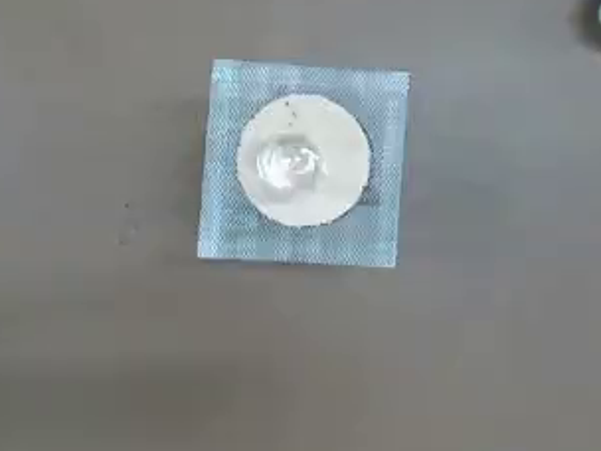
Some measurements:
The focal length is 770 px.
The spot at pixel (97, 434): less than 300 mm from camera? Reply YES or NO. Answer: NO.
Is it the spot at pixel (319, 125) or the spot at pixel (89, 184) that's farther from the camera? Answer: The spot at pixel (89, 184).
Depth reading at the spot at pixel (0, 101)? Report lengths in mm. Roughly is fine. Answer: 606 mm.
